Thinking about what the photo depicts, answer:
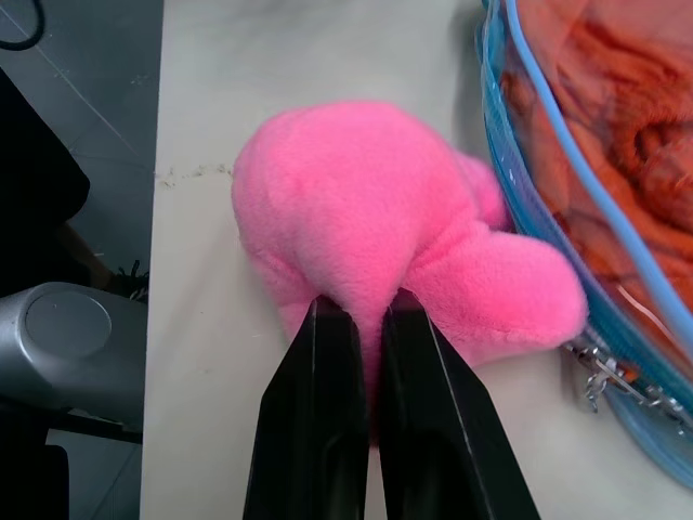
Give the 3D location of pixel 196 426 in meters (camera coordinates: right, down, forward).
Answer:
(-0.044, 0.051, 0.130)

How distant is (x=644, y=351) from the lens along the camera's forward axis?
0.099 meters

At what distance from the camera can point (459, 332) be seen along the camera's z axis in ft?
0.308

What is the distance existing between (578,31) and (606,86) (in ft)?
0.075

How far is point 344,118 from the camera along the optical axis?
9.7 centimetres

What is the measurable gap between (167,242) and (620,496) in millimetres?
166

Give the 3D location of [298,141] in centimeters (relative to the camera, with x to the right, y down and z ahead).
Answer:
(-0.9, -2.6, 9.3)

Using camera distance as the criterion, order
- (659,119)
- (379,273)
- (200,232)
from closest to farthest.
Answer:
(379,273) < (659,119) < (200,232)

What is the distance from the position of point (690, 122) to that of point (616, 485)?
9.9 cm

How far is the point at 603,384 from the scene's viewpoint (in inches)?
4.51

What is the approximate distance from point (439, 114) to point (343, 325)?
0.142 meters

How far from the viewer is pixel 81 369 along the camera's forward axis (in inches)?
11.43

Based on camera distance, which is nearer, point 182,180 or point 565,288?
point 565,288

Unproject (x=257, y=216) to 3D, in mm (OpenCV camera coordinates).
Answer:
(-19, -10, 97)

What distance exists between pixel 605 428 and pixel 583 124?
8.6cm

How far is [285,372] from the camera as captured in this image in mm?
69

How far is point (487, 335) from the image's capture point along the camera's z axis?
3.67 inches

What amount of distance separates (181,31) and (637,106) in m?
0.247

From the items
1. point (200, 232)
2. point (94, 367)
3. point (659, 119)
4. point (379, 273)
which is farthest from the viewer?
point (94, 367)

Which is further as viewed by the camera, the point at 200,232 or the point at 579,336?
the point at 200,232

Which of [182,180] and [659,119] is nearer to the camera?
[659,119]

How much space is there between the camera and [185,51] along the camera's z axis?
244 millimetres

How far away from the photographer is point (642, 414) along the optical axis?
4.34 inches
